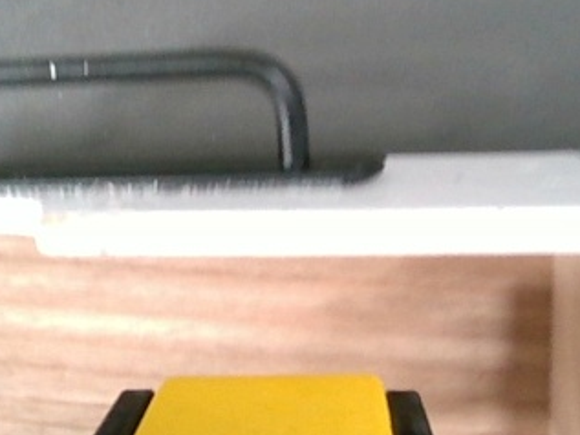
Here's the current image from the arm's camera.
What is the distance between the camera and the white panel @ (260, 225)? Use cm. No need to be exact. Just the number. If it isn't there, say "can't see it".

16

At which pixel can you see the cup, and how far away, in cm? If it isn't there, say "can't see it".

can't see it

